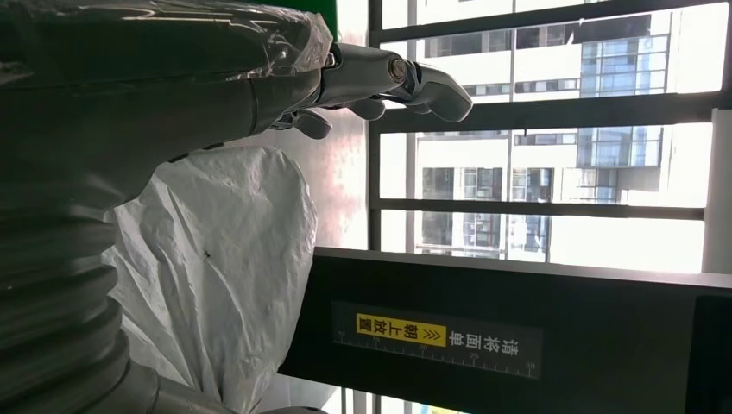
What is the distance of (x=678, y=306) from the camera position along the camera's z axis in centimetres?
27.5

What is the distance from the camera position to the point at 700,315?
0.888ft
